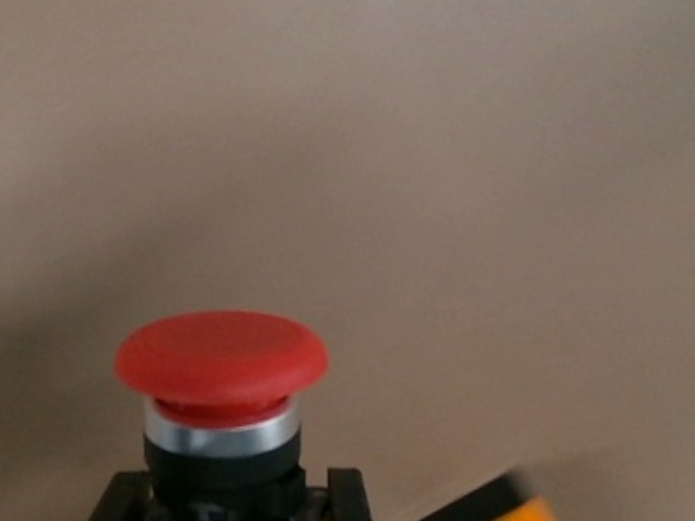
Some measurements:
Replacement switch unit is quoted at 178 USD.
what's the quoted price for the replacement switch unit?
The replacement switch unit is quoted at 178 USD.
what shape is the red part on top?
round, slightly domed disc
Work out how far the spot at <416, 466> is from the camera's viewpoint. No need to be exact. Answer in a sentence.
It's roughly 42 cm from the lens.
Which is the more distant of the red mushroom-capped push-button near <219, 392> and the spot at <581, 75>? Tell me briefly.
Looks like the spot at <581, 75>.
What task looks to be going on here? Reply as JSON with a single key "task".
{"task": "handling or pressing a red push-button"}
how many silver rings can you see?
just one
